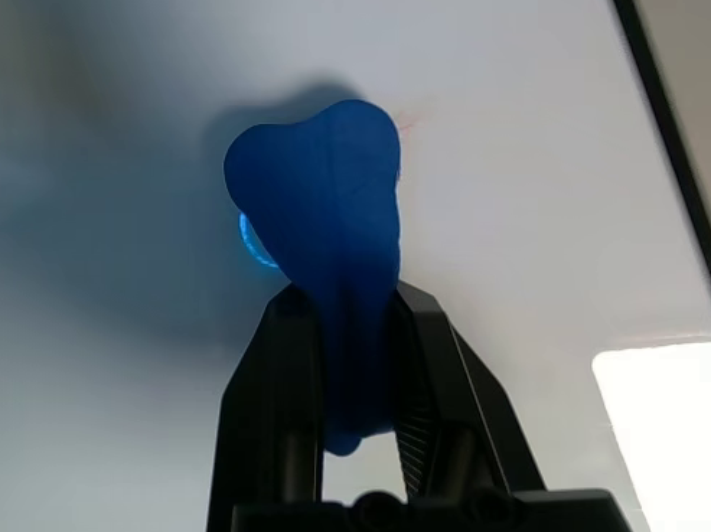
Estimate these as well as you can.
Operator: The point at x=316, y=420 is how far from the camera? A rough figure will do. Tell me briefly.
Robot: The point at x=316, y=420 sits 9cm from the camera.
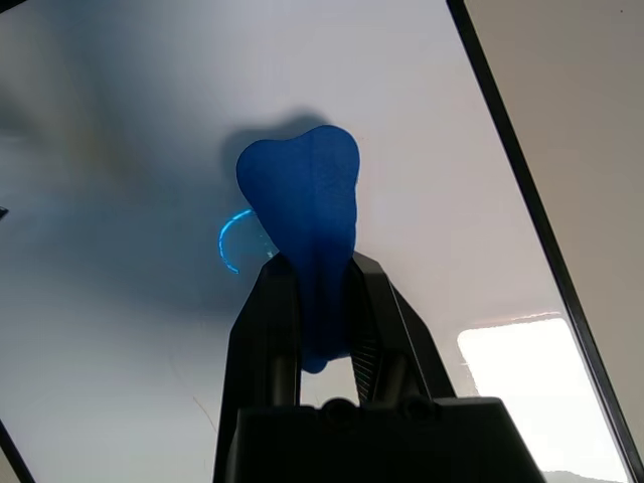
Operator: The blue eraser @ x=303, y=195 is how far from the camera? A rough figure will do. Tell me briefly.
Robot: The blue eraser @ x=303, y=195 sits 13cm from the camera.
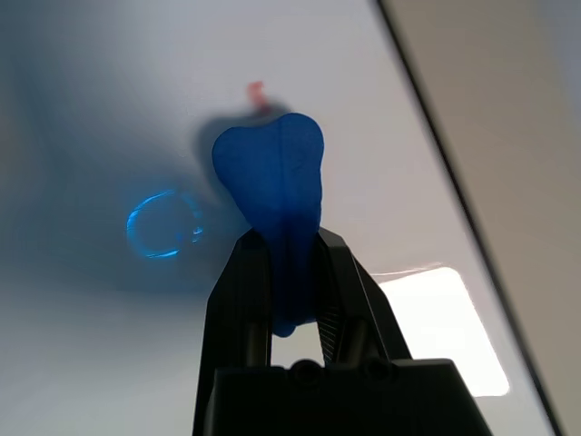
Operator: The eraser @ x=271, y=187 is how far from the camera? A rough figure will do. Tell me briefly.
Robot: The eraser @ x=271, y=187 sits 12cm from the camera.
